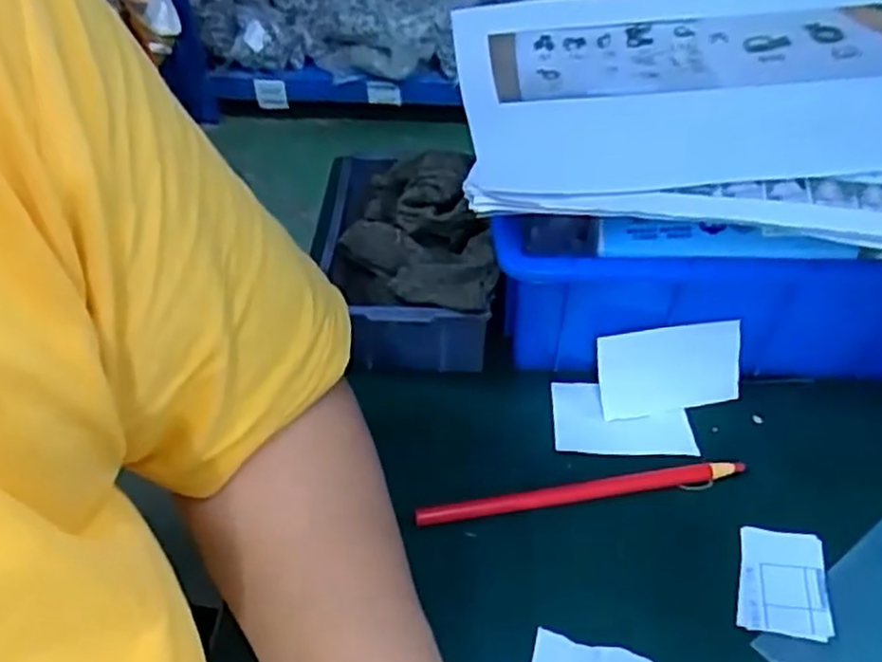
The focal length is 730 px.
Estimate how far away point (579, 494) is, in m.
0.363
